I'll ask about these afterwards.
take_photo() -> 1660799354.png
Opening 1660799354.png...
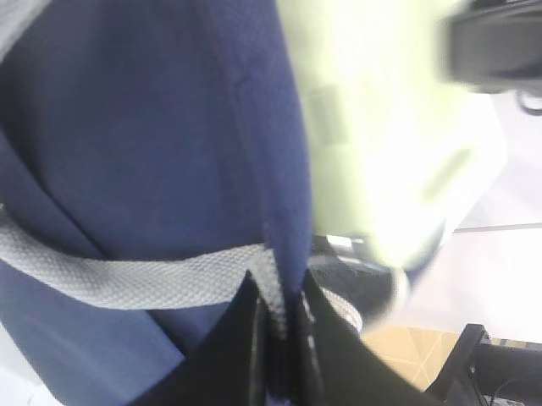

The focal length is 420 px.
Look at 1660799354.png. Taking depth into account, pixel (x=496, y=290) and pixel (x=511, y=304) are 1.8 in apart.
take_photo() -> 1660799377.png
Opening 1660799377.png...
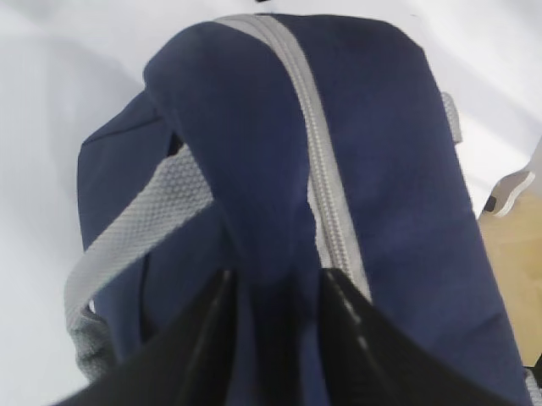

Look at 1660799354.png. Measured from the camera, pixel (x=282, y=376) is 3.9 in away.
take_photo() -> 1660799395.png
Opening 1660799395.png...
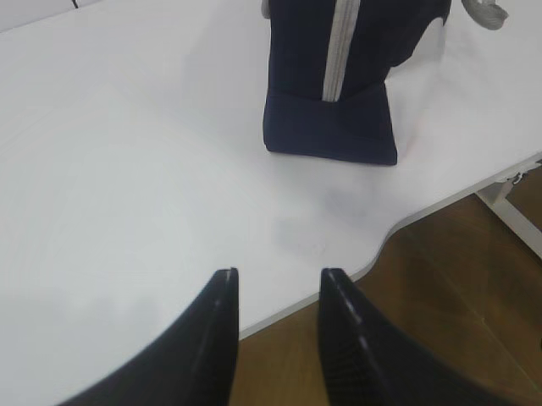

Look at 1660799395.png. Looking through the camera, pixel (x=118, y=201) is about 17.2 in away.
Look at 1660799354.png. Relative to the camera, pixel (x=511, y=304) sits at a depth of 39.6 in.
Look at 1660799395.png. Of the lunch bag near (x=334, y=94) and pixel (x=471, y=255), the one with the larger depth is pixel (x=471, y=255).
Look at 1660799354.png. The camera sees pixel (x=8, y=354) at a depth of 10.0 in.
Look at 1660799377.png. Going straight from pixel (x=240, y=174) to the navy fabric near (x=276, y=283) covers 1.2 in.
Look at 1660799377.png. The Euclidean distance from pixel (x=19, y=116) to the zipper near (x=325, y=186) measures 10.8 in.
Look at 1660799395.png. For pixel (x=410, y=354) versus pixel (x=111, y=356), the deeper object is pixel (x=111, y=356).
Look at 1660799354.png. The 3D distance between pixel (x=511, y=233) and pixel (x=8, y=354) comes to 36.9 in.
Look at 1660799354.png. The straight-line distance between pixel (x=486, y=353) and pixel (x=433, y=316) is 24.5 in.
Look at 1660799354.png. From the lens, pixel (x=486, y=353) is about 24.3 in away.
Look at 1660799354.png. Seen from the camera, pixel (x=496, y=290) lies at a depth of 39.8 in.
